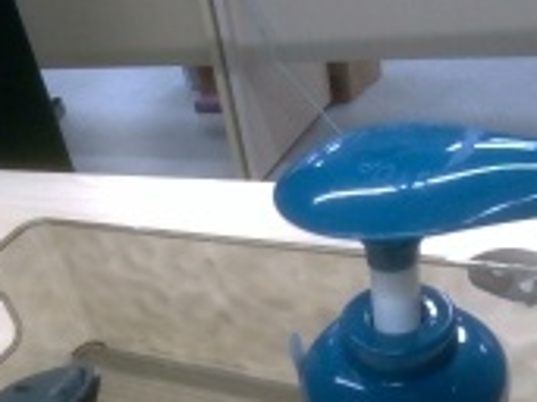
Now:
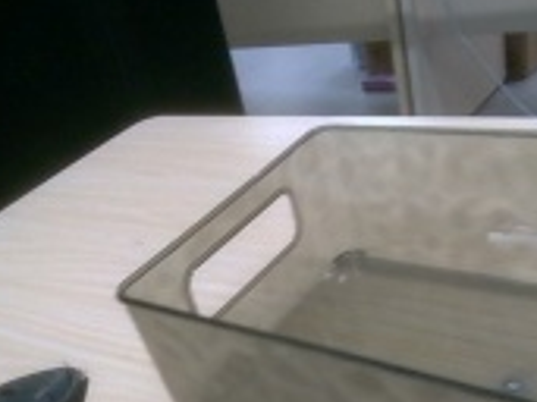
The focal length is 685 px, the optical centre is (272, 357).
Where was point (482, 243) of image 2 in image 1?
[212, 340]
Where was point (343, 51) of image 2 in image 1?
[175, 72]
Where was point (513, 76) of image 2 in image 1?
[337, 100]
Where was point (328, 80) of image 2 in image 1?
[162, 99]
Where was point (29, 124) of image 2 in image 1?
out of view
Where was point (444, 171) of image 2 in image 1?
[162, 270]
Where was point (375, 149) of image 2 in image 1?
[92, 245]
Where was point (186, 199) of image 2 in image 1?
out of view
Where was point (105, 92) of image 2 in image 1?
out of view
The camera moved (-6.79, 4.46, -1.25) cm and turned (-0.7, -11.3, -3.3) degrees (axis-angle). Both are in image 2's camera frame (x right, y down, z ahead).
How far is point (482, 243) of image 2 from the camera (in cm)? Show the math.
In image 1: (212, 340)
Lens distortion: small
Without the rotation = (212, 340) rotated by (0.7, 11.3, 3.3) degrees = (349, 332)
Shift in x = 349 - 482 = -133 px
Pixels from centre = 349 - 272 = 77 px
Depth = (focal length * move right - pixels from centre * move ahead) / shift = (685 * (-6.79) - 77 * (-1.25)) / (-133) = (-4651.15 - (-96.25)) / (-133) = -4554.9 / (-133) = 34.2 cm
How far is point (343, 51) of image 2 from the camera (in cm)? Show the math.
In image 1: (175, 72)
Lens distortion: small
Without the rotation = (175, 72) rotated by (0.7, 11.3, 3.3) degrees = (327, 63)
Shift in x = 327 - 343 = -16 px
Pixels from centre = 327 - 272 = 55 px
Depth = (focal length * move right - pixels from centre * move ahead) / shift = (685 * (-6.79) - 55 * (-1.25)) / (-16) = (-4651.15 - (-68.75)) / (-16) = -4582.4 / (-16) = 286.4 cm
